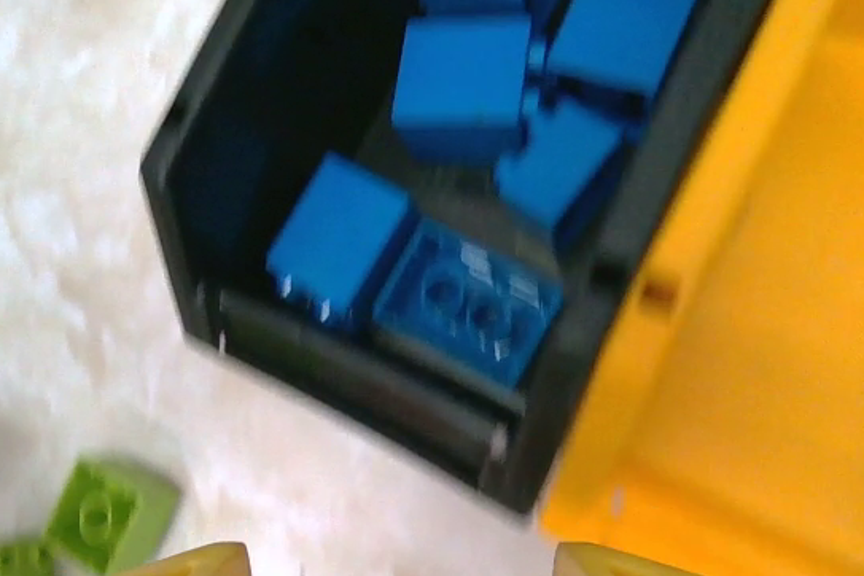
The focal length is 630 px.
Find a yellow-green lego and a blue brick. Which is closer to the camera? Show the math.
Yellow-green lego: at (116, 506), depth ≈ 21.2 cm
Blue brick: at (455, 298), depth ≈ 18.3 cm
Comparison: 18.3 < 21.2
Answer: blue brick
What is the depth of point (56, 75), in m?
0.281
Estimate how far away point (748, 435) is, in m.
0.173
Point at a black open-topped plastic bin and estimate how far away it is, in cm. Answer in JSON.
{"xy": [290, 80], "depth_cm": 18.1}
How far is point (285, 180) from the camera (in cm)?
19.8
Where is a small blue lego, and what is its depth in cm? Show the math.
Location: (455, 112)
Opposite edges: (454, 161), (465, 20)
Apparent span = √((465 − 454)² + (161 − 20)²) = 141 px
True span ≈ 4.2 cm
Distance = focal length × true span ÷ apparent span = 630 × 4.2 ÷ 141 = 18.8 cm
